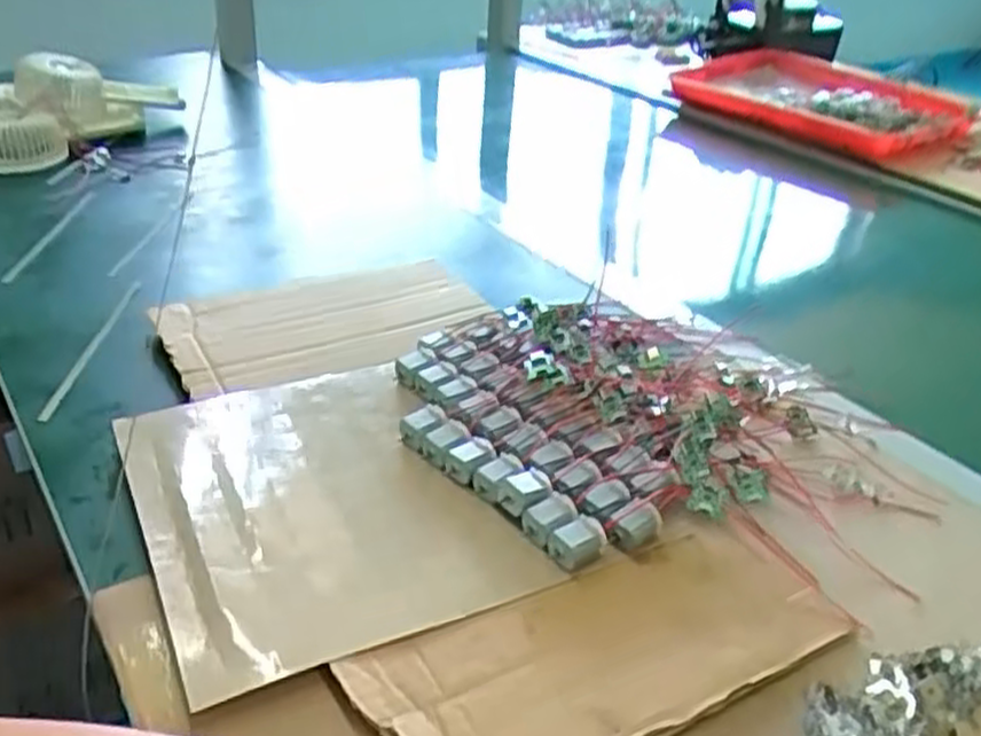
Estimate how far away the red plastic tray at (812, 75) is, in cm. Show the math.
Opposite edges: (683, 69), (953, 143)
True size ≈ 33.1 cm
Size in pixels = √((953 - 683)² + (143 - 69)²) = 280 px
Focal length ≈ 900 px
Distance from the camera = focal length × true size / size in pixels = 900 × 33.1 / 280 = 106.4 cm
